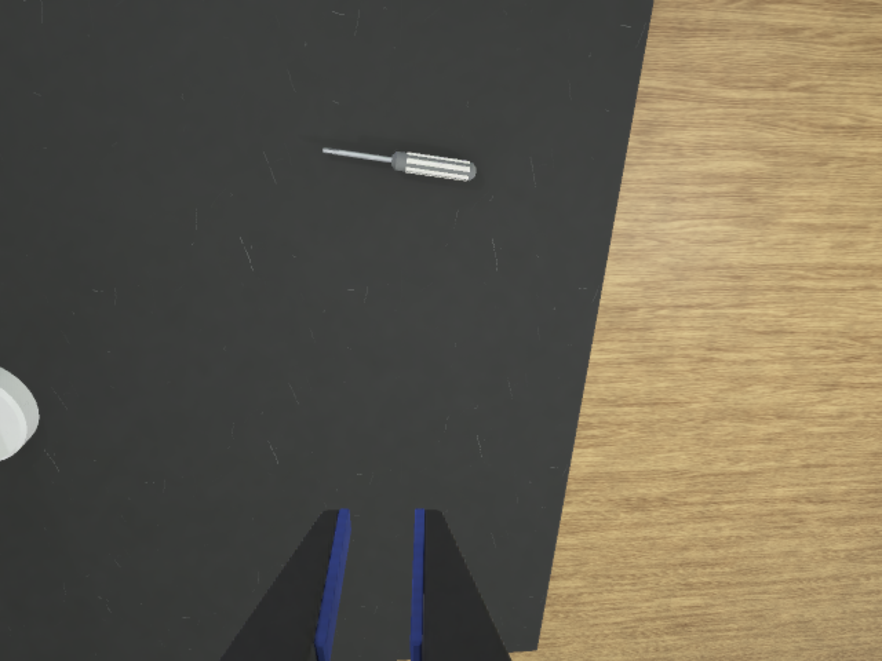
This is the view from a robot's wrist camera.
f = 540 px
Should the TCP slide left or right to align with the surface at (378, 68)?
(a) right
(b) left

b

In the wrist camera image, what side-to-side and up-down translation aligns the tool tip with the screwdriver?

0.0 in to the right / 0.3 in up

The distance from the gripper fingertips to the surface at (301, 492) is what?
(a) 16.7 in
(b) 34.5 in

a

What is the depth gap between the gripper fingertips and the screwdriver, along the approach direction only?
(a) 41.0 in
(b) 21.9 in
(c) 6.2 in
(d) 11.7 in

d

